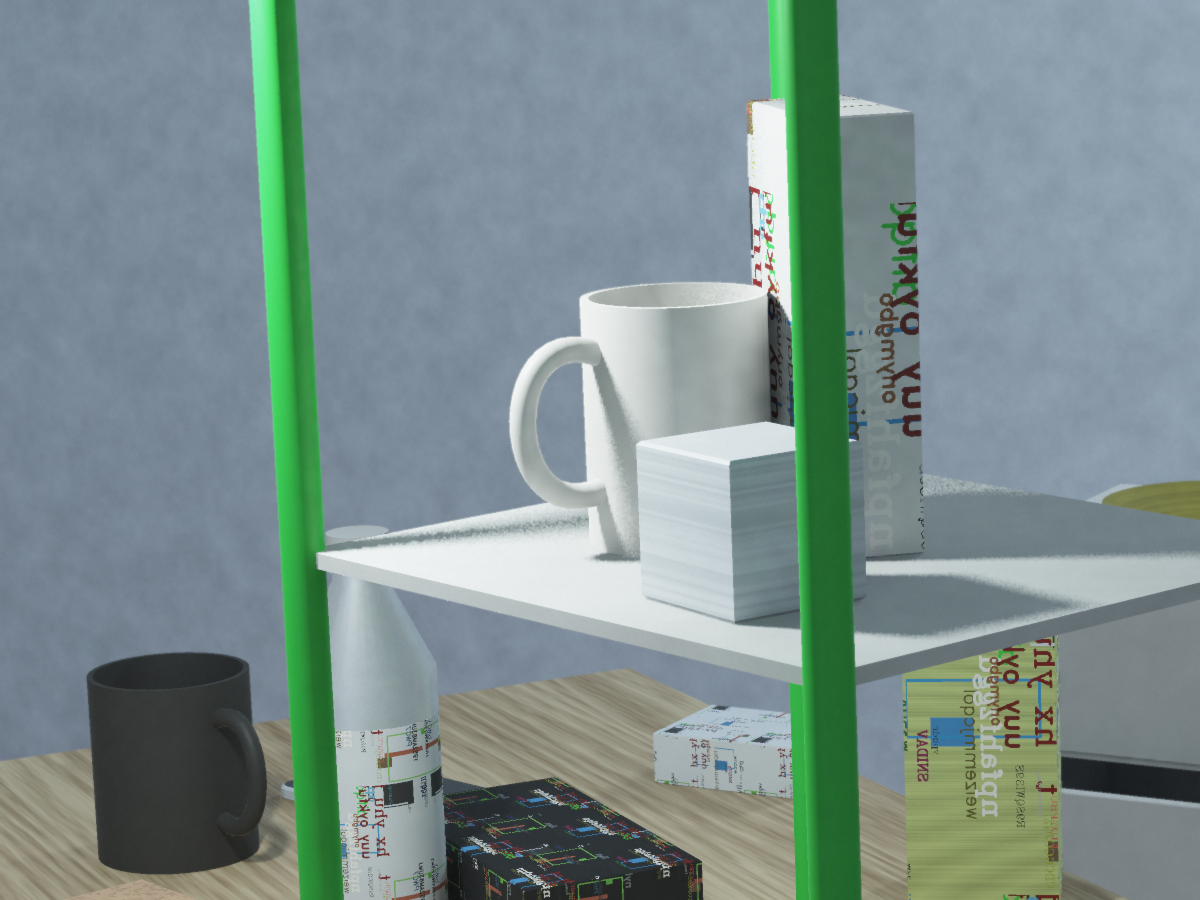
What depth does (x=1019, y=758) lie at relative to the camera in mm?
1784

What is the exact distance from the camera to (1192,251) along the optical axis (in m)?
4.46

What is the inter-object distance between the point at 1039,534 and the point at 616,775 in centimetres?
74.1

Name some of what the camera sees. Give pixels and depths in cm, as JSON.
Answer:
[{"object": "box", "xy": [727, 752], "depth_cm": 204.3}]

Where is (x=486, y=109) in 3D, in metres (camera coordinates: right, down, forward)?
(-0.156, -0.467, 4.947)

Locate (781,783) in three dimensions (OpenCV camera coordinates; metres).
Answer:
(0.102, 0.187, 2.028)

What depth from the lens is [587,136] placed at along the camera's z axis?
4873 mm

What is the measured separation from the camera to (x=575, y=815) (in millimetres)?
1796

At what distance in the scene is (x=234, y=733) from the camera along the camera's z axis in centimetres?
193.8

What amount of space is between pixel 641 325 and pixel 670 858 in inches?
17.13

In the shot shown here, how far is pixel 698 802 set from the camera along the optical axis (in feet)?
6.66

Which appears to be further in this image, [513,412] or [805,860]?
[805,860]

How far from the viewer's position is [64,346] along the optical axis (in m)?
5.39

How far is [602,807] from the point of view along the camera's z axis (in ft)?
5.93

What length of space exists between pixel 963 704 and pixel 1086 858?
1.25m

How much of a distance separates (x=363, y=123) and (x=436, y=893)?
3.40 metres

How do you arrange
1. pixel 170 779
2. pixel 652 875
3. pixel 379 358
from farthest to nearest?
pixel 379 358 → pixel 170 779 → pixel 652 875

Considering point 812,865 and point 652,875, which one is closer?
point 812,865
